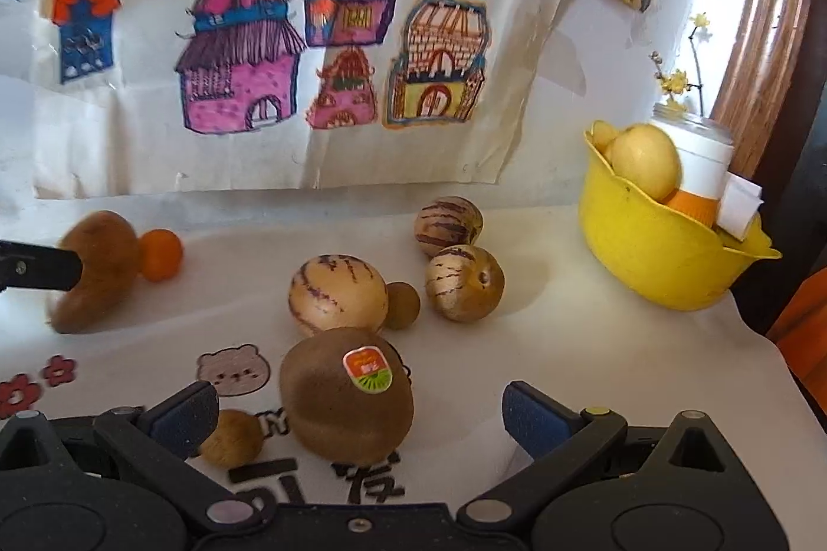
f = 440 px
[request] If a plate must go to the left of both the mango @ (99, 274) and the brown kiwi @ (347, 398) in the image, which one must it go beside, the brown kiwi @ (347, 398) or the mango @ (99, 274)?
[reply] the mango
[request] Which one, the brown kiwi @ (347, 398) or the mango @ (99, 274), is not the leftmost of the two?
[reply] the brown kiwi
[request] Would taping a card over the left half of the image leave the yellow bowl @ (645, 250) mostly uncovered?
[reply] yes
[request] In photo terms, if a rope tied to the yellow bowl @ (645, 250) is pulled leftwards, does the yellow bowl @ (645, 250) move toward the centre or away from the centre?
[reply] toward the centre
